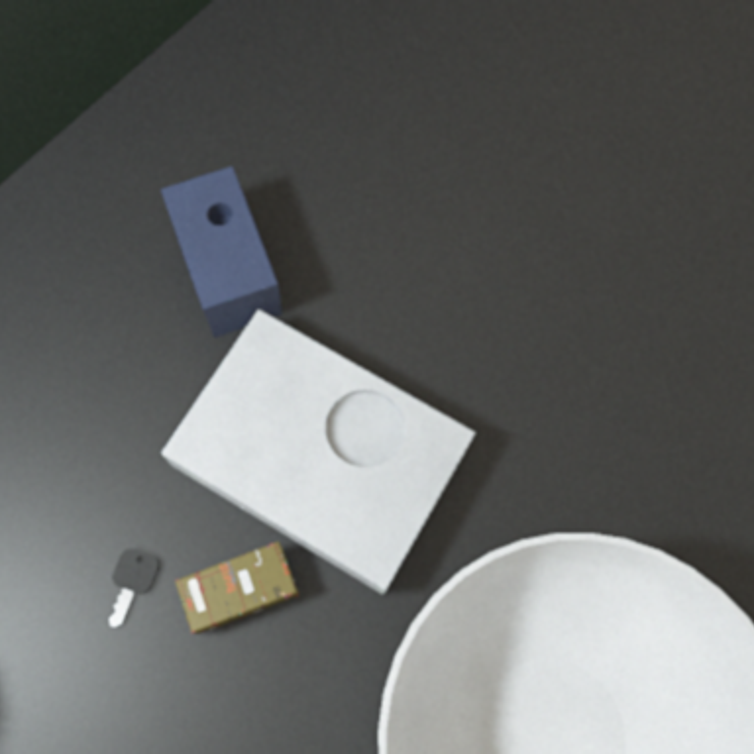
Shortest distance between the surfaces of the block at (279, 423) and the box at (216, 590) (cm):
0.7
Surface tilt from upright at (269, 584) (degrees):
90
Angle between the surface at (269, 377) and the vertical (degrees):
90
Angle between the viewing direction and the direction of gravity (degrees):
18
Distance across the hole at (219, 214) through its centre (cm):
1.6
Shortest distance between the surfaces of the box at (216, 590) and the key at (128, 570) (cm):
1.6
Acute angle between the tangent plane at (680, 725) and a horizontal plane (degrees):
43
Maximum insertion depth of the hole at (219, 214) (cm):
1.4
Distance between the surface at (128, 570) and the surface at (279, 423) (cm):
12.2
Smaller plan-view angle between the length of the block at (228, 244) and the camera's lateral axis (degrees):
69
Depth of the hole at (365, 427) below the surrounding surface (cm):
0.8
